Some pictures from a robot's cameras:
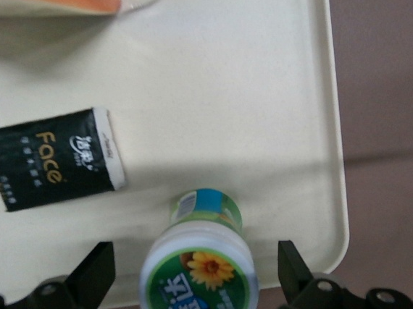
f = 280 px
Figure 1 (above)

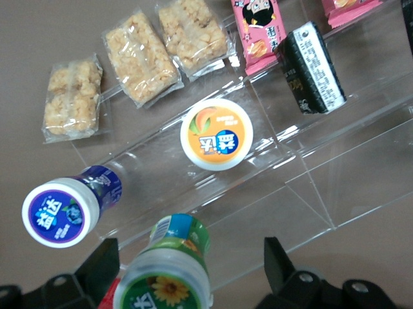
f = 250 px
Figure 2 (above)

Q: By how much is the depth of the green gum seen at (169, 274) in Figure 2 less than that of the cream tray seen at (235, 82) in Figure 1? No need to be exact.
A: 6 cm.
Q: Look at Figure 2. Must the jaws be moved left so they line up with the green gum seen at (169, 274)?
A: Yes.
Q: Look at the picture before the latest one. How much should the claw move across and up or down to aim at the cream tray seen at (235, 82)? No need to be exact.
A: Right: 2 cm; up: 9 cm.
